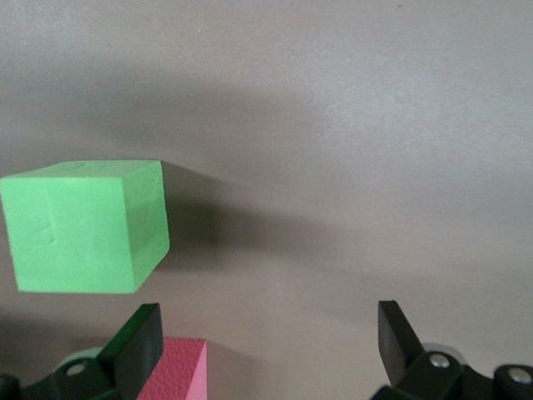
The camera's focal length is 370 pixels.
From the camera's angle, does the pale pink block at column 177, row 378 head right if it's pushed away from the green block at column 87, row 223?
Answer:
yes
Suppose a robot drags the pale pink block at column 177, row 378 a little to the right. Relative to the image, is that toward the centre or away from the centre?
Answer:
toward the centre
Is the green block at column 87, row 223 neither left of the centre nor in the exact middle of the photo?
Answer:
no
